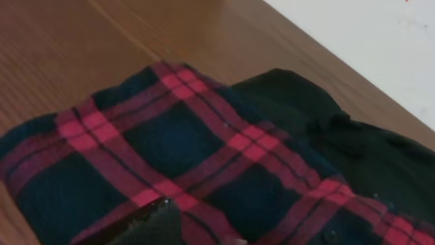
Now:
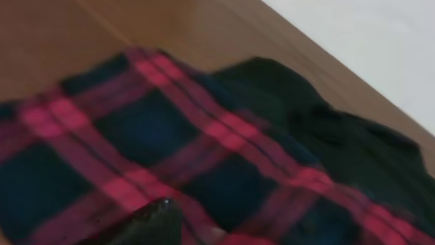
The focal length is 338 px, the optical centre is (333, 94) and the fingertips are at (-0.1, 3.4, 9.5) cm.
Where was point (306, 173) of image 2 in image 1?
[327, 185]
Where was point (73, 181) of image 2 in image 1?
[105, 191]
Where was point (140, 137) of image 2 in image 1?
[166, 149]
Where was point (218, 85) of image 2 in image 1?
[239, 98]
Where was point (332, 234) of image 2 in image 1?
out of view
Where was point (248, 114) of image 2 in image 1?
[269, 126]
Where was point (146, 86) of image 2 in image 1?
[172, 99]
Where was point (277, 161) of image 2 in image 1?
[298, 173]
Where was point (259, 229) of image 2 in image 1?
[280, 241]
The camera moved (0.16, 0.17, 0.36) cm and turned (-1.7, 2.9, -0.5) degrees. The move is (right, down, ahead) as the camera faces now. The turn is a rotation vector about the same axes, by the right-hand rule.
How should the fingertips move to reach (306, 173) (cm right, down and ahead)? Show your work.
Match in image 1: (327, 185)
Lens distortion: small
Without the rotation = (327, 185) rotated by (1.7, -2.9, 0.5) degrees = (309, 174)
Parallax in x = 309 − 306 = 3 px, too small to triangulate
Estimated depth ≈ 25.7 cm
Right of the camera = (x − centre x) × depth ÷ focal length = (306 − 333) × 25.7 ÷ 338 = -2.1 cm
Down from the camera = (y − centre y) × depth ÷ focal length = (173 − 94) × 25.7 ÷ 338 = 6.0 cm
Offset = (right, down, depth) − fingertips = (-2.1, 6.0, 25.7) − (-0.1, 3.4, 9.5) = (-2.0, 2.6, 16.2) cm
Between the fingers? no
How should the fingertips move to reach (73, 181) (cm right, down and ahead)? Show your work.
Match in image 1: (105, 191)
Lens distortion: small
Without the rotation = (105, 191) rotated by (1.7, -2.9, 0.5) degrees = (80, 181)
Parallax in x = 80 − 73 = 7 px, too small to triangulate
Estimated depth ≈ 20.0 cm
Right of the camera ≈ -15.6 cm
Down from the camera ≈ 5.2 cm
Offset = (right, down, depth) − fingertips = (-15.6, 5.2, 20.0) − (-0.1, 3.4, 9.5) = (-15.5, 1.8, 10.5) cm
Between the fingers? no
